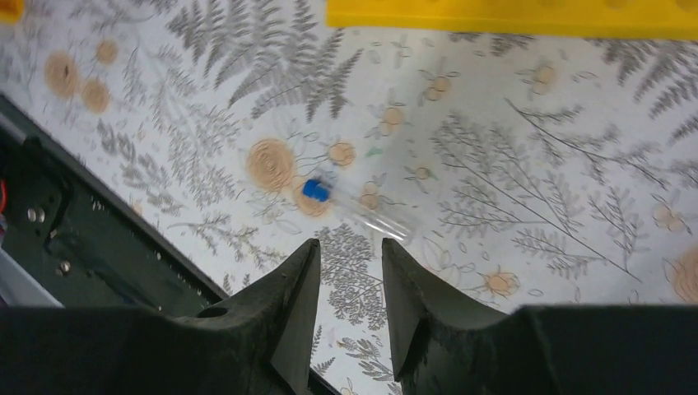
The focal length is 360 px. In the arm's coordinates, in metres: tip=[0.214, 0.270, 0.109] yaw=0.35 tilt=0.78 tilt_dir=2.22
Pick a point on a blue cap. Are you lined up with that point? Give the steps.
Blue cap: pixel (316, 191)
Spot straight below the gripper: (393, 207)
Offset right in the picture ≈ -0.052 m
Offset up in the picture ≈ 0.012 m
Picture right, in the arm's axes = (cos(yaw), sin(yaw)) = (cos(0.35), sin(0.35)) = (0.939, 0.343)
Picture up, in the arm's axes = (-sin(yaw), cos(yaw)) = (-0.343, 0.939)
Move = offset right × picture right + offset up × picture up = -0.052 × (0.939, 0.343) + 0.012 × (-0.343, 0.939) = (-0.053, -0.007) m
New position = tip + move = (0.214, 0.270) + (-0.053, -0.007) = (0.161, 0.263) m
Distance to move = √((-0.053)² + (-0.007)²) = 0.053 m
Lined up (within 0.02 m)? 0.053 ≥ 0.02, so no
